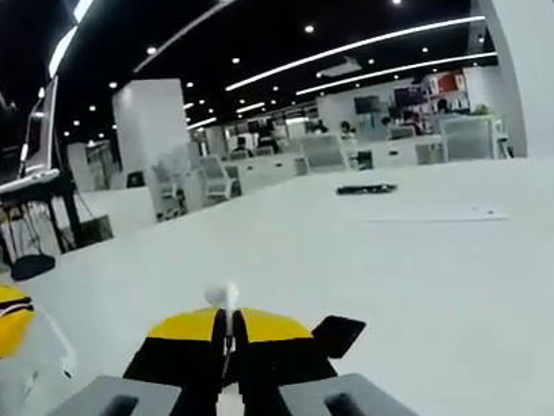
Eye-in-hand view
From the viewpoint of this photo, the earbud seen at (222, 297) is 0.13 m away.
The range from the camera to the spot at pixel (363, 365) is 0.16 m.
From the viewpoint of this photo, the spot at pixel (146, 220) is 2.01 m away.
In the real scene, the spot at pixel (363, 365) and the earbud seen at (222, 297) are separated by 0.11 m, point to point.
The camera sees the spot at pixel (389, 367) at a depth of 0.15 m.
Along the camera's viewing axis, the spot at pixel (64, 240) is 1.35 m out.
From the viewpoint of this photo, the spot at pixel (328, 310) is 0.24 m away.
Measured from the camera, the spot at pixel (350, 109) is 5.10 m away.
